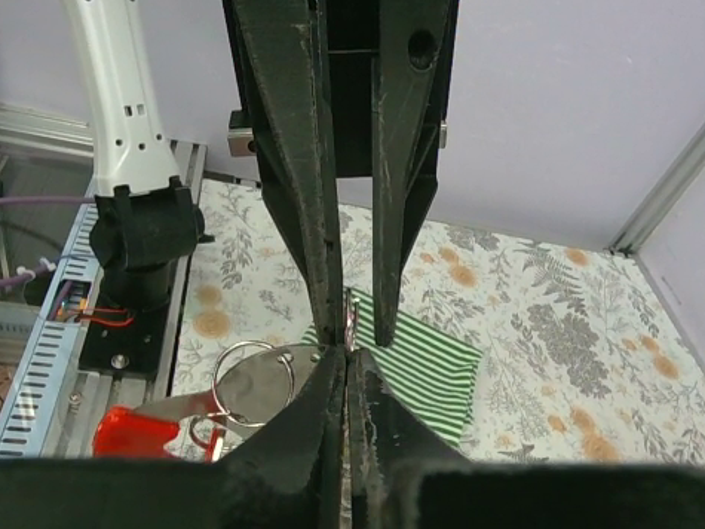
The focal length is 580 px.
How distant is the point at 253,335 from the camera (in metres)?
0.615

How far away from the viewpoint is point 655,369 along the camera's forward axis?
772 millimetres

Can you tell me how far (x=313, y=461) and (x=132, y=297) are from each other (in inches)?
20.96

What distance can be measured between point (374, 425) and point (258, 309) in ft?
1.847

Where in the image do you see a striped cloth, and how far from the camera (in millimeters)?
(429, 367), 633 millimeters

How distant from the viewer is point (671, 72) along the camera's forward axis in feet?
2.659

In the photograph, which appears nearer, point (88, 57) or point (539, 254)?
point (88, 57)

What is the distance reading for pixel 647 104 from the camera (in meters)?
0.843

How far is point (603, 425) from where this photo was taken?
0.670 meters

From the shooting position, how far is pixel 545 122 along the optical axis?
33.57 inches

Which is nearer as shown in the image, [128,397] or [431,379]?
[128,397]

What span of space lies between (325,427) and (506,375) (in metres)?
0.628

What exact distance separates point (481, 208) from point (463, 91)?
216 millimetres

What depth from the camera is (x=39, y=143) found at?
0.751 meters

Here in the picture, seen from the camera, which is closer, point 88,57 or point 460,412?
point 88,57

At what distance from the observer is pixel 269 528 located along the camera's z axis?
0.039 m

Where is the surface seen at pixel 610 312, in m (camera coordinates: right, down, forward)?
(0.373, 0.070, 0.836)

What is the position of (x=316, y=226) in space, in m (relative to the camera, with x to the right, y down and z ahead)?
(-0.010, -0.010, 0.156)
